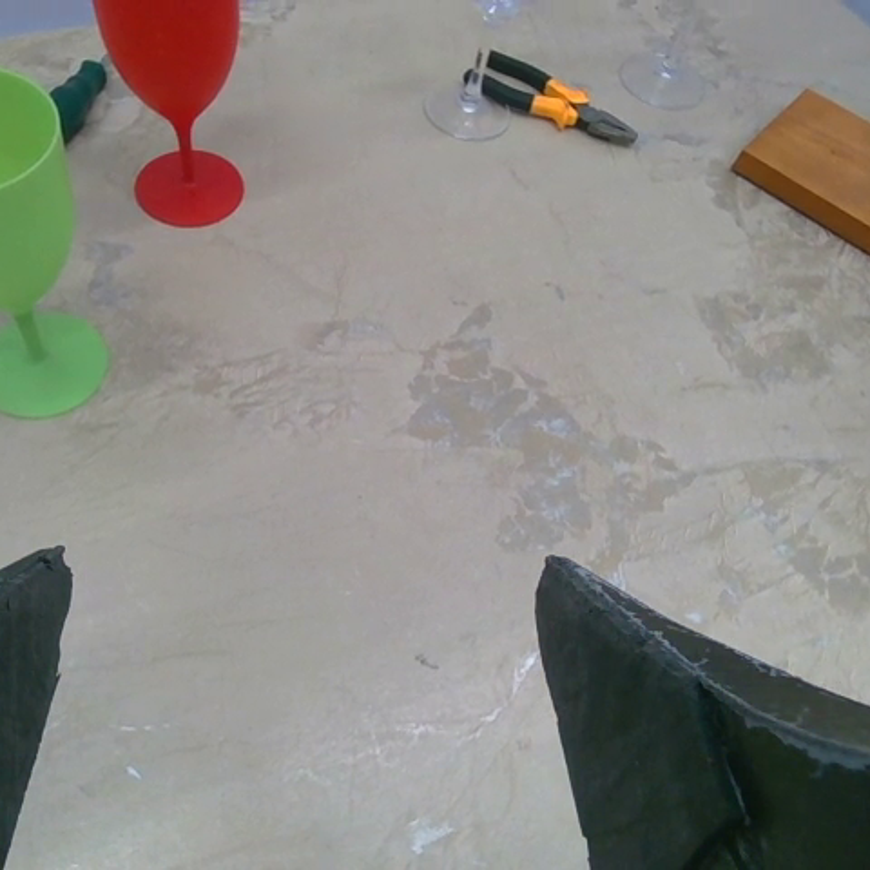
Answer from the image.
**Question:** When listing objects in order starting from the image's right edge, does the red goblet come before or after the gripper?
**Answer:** after

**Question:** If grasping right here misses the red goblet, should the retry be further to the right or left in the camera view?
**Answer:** left

